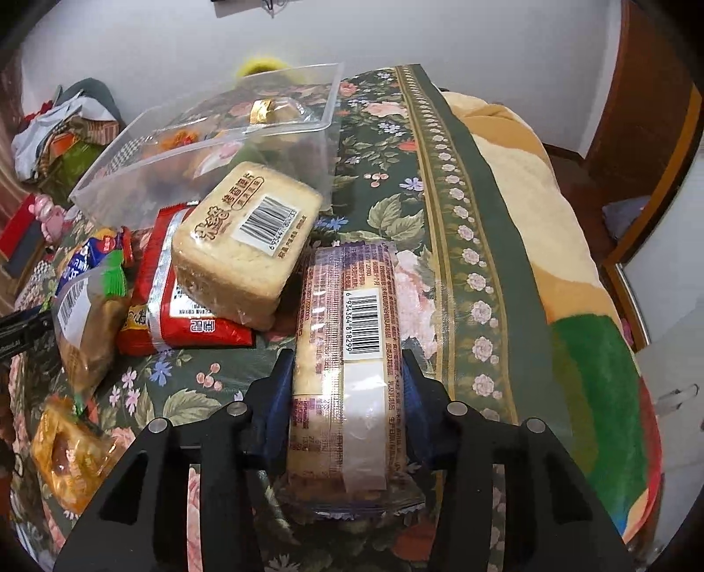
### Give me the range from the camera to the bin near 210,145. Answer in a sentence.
The z-distance from the camera to the bin near 210,145 is 13.1 cm.

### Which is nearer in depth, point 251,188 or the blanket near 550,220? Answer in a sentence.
Between the blanket near 550,220 and point 251,188, the nearer to the camera turns out to be point 251,188.

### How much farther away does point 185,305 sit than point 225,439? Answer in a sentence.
The depth gap between point 225,439 and the farther point 185,305 is 6.3 cm.

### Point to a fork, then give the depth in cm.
This image doesn't seem to have a fork in it.

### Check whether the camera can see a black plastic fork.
no

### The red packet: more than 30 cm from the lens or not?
no

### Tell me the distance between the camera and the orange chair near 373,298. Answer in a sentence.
I can't tell, because I don't see any orange chair.

